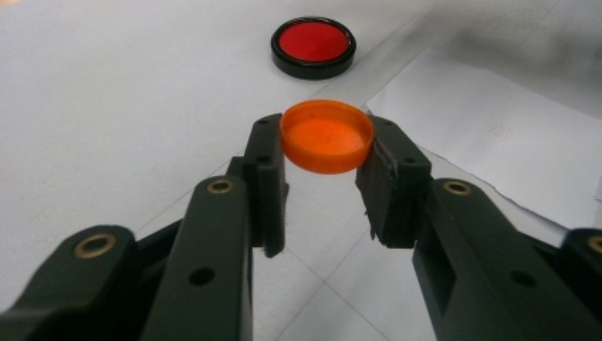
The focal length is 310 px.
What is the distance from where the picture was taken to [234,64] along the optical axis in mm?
249

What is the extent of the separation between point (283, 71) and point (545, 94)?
204 mm

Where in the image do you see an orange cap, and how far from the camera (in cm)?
[327,134], 10.8 cm

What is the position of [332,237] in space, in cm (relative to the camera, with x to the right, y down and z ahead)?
(1.7, 3.6, 16.7)

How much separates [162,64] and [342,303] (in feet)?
0.728

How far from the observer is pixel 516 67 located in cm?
25.3

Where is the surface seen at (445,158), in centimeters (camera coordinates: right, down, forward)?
(9.3, -0.8, 19.8)

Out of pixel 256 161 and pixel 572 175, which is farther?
pixel 572 175

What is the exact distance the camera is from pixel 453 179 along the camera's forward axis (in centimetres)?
8.2

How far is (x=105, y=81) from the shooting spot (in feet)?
0.767

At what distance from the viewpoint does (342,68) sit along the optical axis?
0.240 metres

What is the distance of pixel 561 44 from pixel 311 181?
0.883 feet

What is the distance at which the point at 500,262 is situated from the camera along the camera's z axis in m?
0.056

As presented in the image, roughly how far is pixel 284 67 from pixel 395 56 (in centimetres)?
9.6

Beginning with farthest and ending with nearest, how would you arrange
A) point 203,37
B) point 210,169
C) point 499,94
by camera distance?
point 203,37 → point 499,94 → point 210,169

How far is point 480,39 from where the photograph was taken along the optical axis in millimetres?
275

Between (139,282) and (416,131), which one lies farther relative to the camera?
(416,131)

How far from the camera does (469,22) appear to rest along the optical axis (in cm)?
29.1
